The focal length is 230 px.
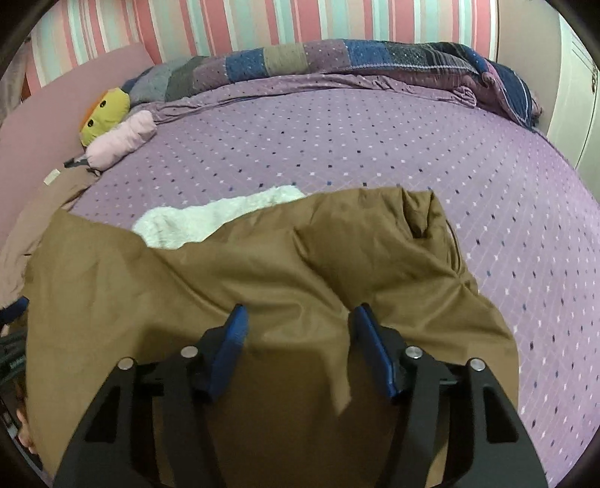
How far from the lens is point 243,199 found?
29.7cm

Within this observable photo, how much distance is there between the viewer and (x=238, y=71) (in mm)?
690

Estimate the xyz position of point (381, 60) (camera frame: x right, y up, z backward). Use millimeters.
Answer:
(296, 679, -600)

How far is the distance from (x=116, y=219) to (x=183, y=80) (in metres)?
0.778

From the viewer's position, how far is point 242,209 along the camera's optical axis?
0.914 ft

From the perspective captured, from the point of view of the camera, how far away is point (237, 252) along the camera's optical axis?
132 mm

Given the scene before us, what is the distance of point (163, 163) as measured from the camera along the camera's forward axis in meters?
0.451

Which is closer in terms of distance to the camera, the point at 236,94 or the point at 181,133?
the point at 181,133

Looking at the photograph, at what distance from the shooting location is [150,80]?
2.349ft

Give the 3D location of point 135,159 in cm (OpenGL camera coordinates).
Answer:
(-49.1, 25.6, -52.1)

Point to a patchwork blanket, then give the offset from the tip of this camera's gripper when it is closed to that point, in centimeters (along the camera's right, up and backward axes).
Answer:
[338,56], offset (13.5, 72.3, -49.0)

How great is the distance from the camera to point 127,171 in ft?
1.495

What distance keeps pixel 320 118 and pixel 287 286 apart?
0.511m

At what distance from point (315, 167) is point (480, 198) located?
11.21 inches

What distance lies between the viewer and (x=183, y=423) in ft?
0.126

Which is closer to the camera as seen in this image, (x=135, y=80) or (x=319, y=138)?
(x=319, y=138)

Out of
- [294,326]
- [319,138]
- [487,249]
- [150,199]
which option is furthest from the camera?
[319,138]

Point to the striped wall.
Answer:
(263,22)

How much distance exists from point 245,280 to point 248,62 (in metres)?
0.928
